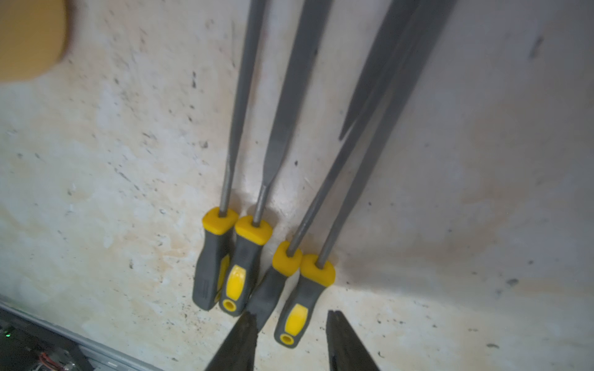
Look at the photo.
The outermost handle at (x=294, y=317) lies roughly 0.011m from the fingertips.
